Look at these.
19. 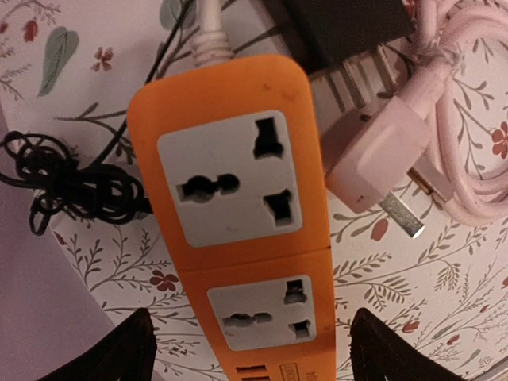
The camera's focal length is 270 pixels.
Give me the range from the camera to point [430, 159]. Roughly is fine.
about 3 inches
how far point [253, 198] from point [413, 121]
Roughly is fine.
about 2 inches
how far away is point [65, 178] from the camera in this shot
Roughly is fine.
about 3 inches
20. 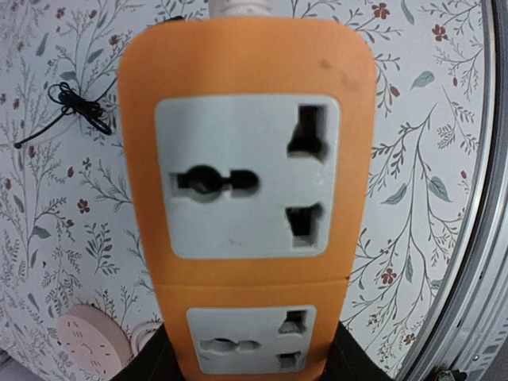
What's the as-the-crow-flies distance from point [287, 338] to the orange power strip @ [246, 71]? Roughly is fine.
about 3 inches
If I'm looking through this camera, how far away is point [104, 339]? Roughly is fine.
about 9 inches
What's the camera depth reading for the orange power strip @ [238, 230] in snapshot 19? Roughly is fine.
about 3 inches
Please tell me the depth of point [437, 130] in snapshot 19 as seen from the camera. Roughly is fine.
about 3 inches
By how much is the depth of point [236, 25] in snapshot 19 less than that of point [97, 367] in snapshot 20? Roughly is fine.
6 inches
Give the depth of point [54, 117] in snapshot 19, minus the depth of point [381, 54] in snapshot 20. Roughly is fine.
-4 inches
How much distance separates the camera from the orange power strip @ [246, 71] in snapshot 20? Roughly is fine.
about 2 inches
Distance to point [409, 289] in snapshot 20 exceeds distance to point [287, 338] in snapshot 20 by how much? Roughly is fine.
about 6 inches
